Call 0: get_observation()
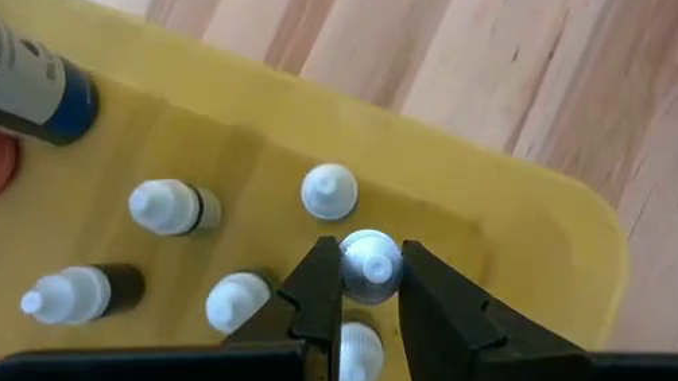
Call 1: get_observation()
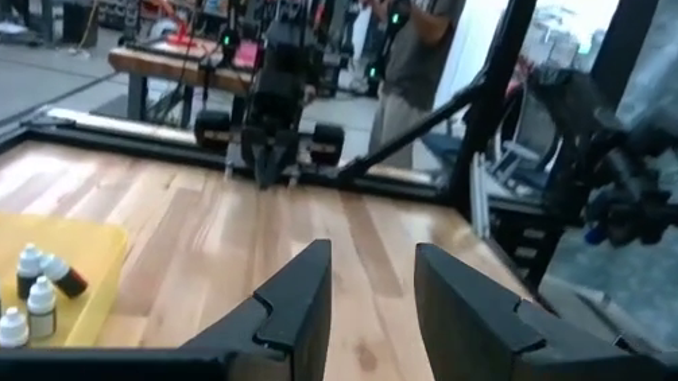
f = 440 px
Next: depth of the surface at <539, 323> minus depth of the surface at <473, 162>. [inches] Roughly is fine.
-28 inches
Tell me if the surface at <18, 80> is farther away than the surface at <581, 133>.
yes
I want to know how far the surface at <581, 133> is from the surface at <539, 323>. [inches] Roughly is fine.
36 inches
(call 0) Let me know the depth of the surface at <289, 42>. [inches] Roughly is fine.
7 inches
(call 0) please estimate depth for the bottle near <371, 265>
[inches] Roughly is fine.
4 inches
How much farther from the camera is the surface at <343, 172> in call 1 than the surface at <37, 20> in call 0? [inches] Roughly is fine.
22 inches
